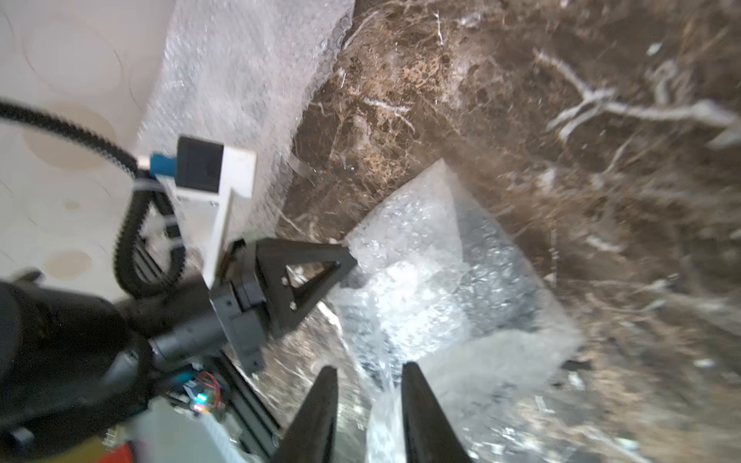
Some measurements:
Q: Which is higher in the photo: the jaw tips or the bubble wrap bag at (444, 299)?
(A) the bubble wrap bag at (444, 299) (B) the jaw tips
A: (A)
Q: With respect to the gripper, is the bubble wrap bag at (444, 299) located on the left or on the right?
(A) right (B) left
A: (A)
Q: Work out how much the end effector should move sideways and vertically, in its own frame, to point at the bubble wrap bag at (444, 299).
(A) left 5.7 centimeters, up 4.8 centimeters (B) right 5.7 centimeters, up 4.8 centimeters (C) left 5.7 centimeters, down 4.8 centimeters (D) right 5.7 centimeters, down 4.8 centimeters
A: (D)
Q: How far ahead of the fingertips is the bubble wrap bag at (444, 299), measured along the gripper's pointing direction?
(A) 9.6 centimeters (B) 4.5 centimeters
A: (A)
